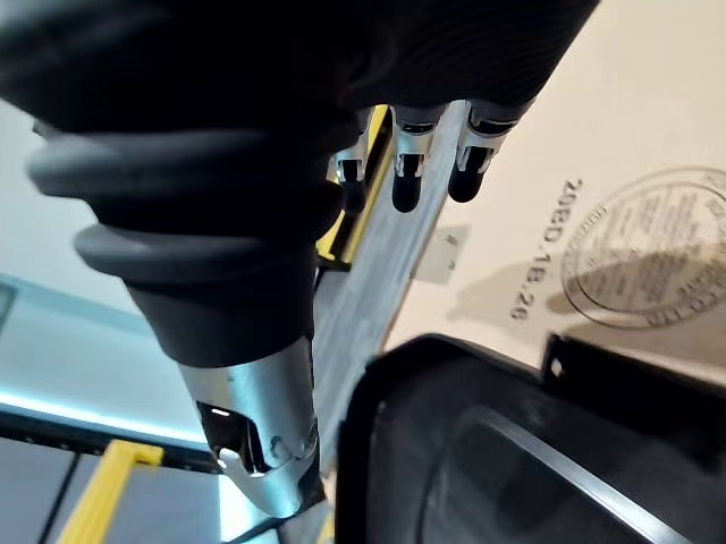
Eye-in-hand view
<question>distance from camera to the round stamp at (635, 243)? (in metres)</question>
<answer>0.129</answer>
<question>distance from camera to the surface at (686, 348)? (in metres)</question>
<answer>0.106</answer>
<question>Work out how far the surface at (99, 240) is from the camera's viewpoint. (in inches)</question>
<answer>1.9</answer>
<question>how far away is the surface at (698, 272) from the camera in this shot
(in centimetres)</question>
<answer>11.0</answer>
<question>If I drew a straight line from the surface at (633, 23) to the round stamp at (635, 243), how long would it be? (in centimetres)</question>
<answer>10.7</answer>
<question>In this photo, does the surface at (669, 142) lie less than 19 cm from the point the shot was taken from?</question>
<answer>yes</answer>
